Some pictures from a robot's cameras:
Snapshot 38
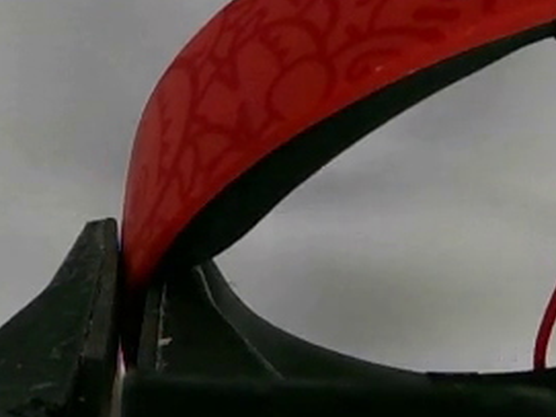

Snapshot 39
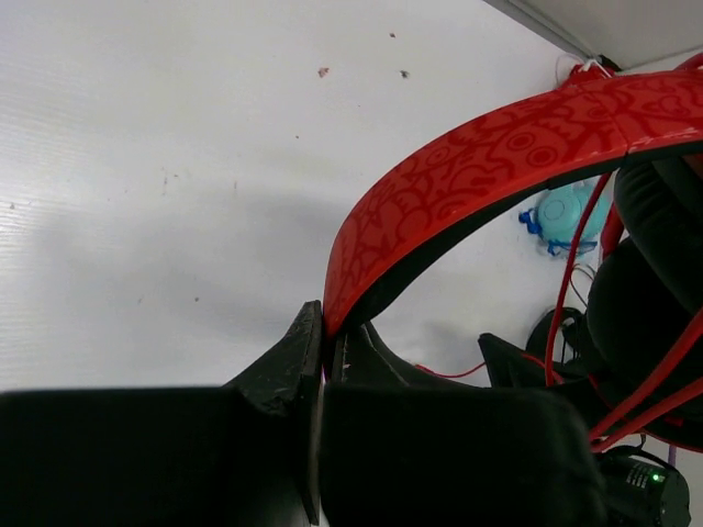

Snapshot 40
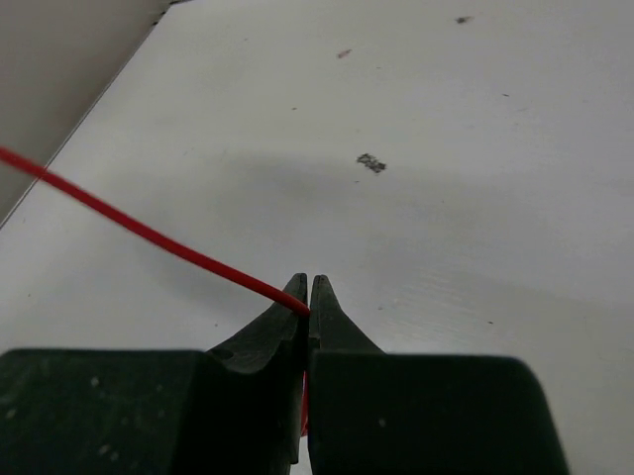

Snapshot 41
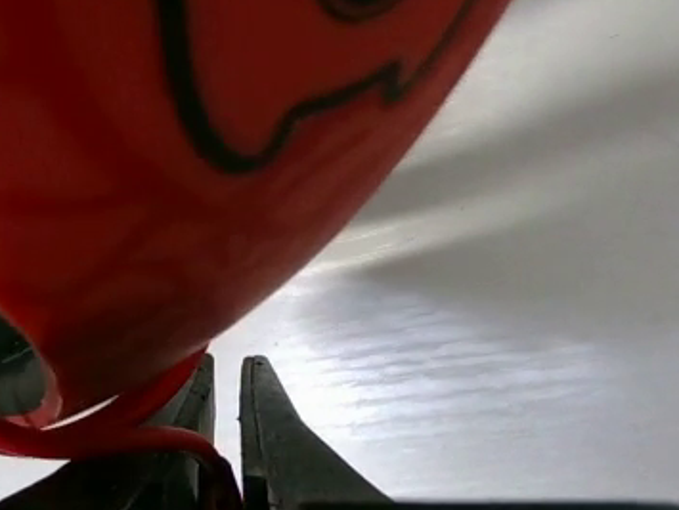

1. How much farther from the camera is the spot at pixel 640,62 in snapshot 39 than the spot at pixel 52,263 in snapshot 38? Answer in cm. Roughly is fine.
50cm
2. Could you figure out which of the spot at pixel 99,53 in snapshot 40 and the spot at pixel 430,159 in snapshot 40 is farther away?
the spot at pixel 99,53 in snapshot 40
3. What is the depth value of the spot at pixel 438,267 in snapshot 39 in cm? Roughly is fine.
58cm
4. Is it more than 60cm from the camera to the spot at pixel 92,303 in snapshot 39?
no
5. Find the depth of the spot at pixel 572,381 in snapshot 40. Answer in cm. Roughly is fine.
19cm
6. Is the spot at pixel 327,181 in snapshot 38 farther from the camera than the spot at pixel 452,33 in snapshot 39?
no
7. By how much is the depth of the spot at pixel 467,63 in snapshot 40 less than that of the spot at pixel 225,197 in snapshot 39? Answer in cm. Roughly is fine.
9cm
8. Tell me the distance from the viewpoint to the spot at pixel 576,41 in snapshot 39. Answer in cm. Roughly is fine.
75cm
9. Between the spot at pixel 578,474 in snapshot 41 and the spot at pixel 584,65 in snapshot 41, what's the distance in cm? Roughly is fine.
8cm
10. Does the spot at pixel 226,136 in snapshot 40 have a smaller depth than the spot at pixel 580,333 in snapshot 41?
no
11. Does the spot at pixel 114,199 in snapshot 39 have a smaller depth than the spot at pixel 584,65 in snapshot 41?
no
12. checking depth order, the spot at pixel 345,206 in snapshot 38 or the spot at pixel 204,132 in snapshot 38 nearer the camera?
the spot at pixel 204,132 in snapshot 38
